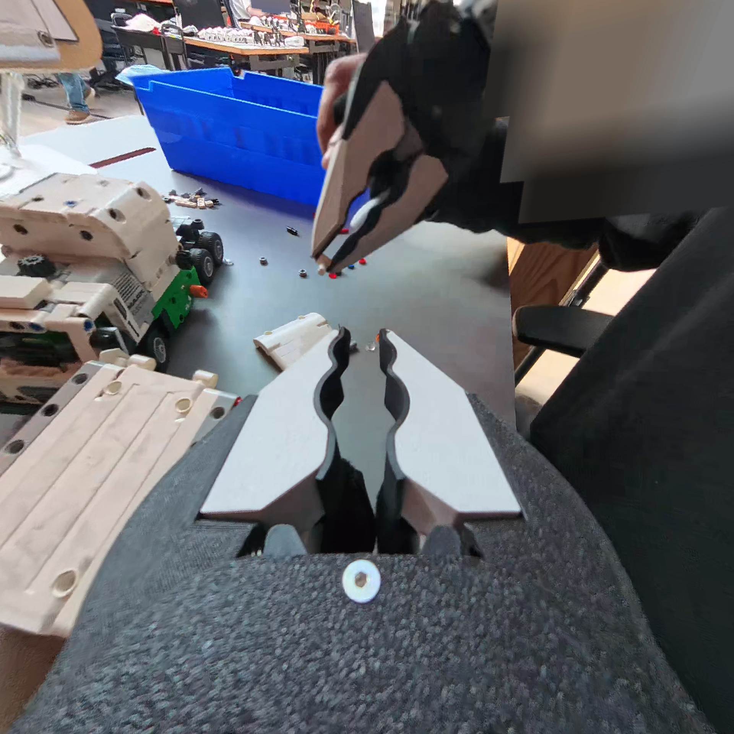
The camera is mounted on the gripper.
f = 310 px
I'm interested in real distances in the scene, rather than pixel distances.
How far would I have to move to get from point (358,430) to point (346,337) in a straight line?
3.7 inches
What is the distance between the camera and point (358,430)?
8.1 inches
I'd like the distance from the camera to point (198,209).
15.3 inches
